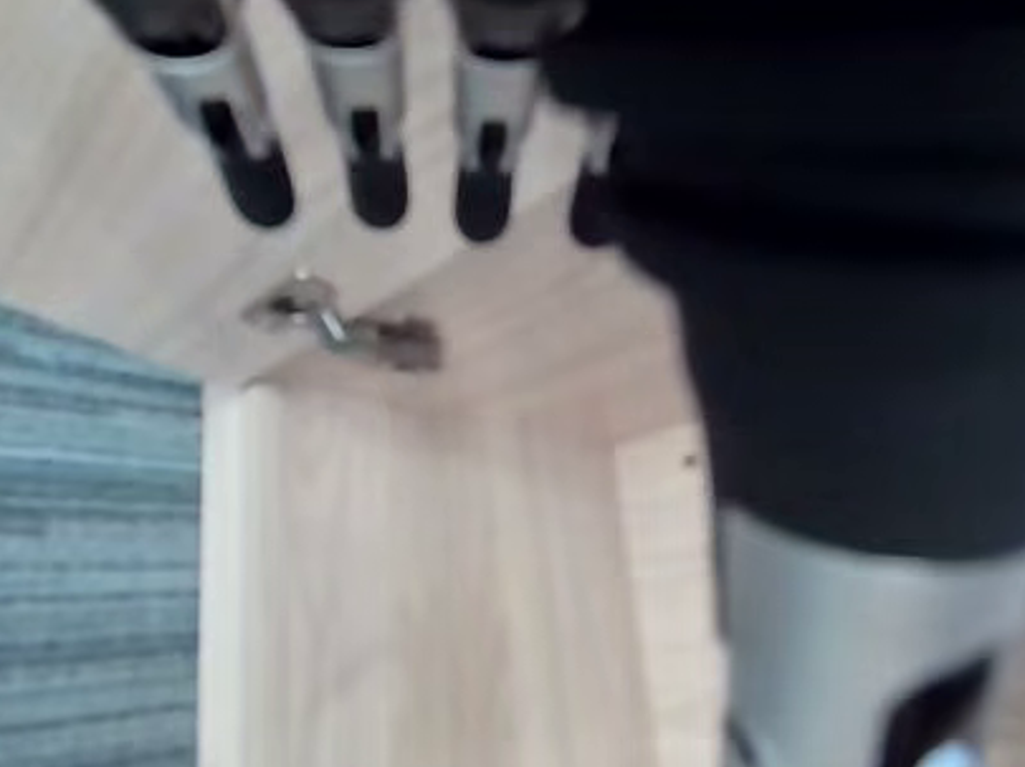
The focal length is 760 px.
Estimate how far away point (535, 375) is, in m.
0.472
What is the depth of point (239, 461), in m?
0.460
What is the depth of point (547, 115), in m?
0.243
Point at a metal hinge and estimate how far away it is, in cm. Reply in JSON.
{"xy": [406, 348], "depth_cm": 40.3}
